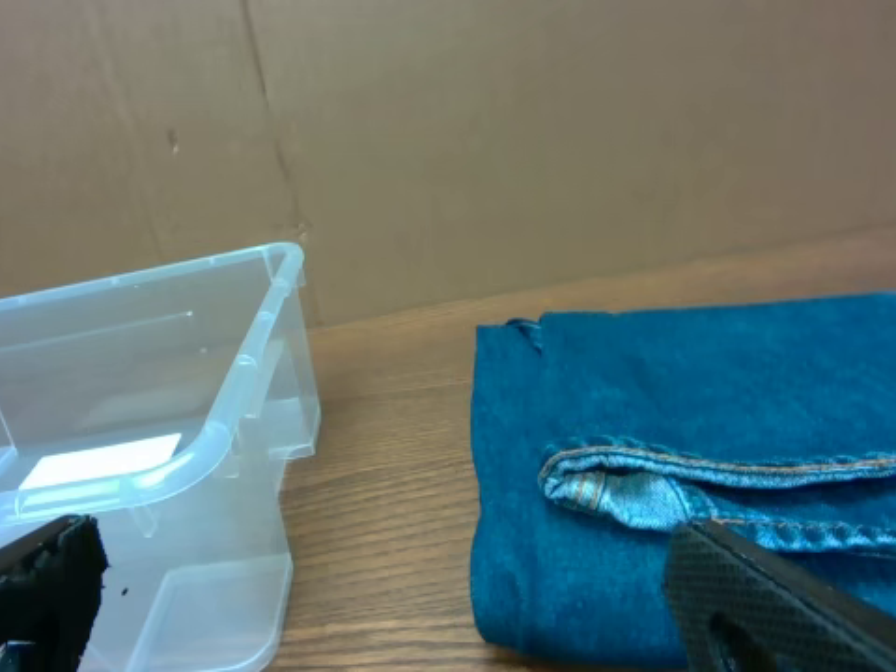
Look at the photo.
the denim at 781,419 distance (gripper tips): 29.6 cm
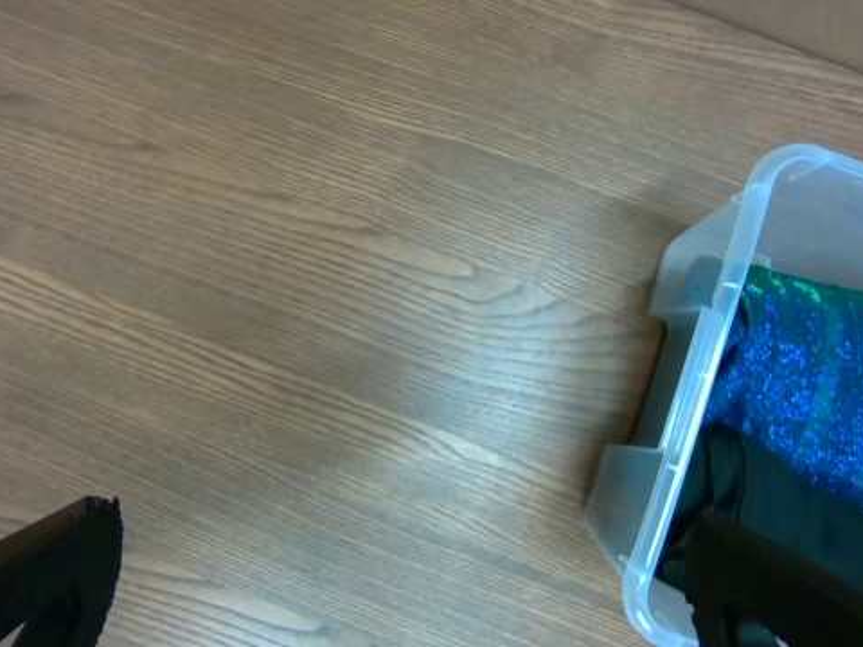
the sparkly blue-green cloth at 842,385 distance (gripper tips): 40.3 cm
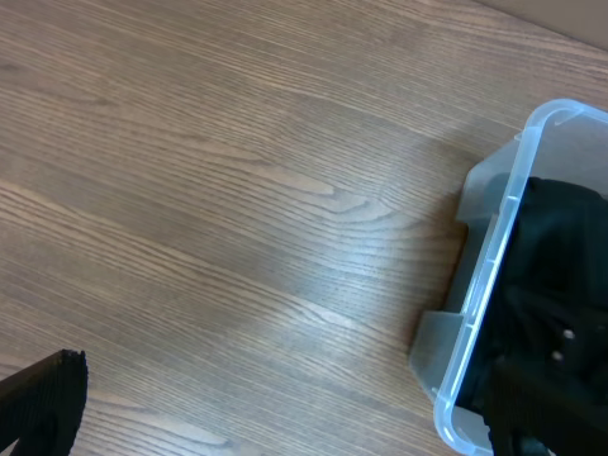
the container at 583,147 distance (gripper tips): 37.7 cm
